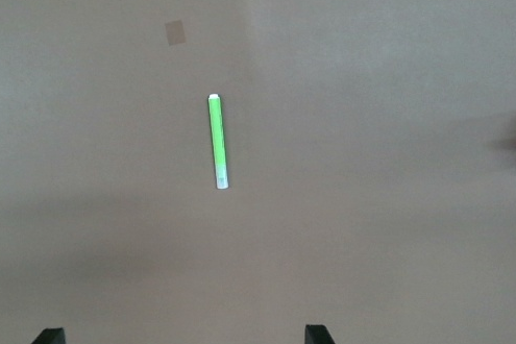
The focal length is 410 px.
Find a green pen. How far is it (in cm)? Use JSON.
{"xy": [215, 102], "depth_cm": 55.7}
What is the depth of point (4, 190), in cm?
58.6
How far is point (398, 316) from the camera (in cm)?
61.5
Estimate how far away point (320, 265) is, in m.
0.60
